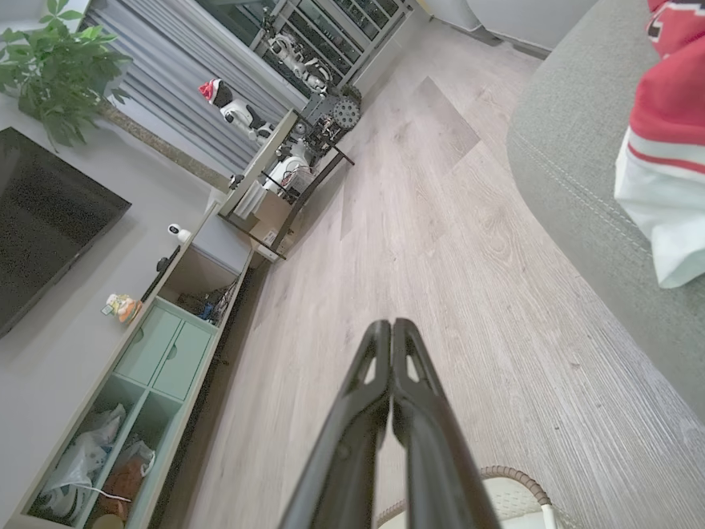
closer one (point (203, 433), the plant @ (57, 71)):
point (203, 433)
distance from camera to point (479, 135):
1.29m
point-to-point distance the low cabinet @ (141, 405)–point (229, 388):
0.42m
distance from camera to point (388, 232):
1.44m
